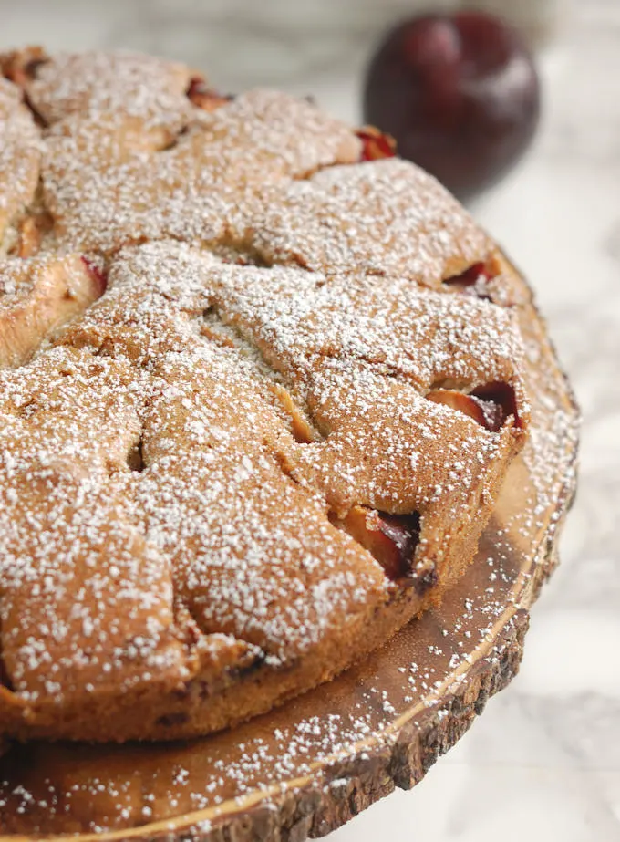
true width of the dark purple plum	0.06 m
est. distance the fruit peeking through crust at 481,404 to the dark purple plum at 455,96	0.18 m
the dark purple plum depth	0.53 m
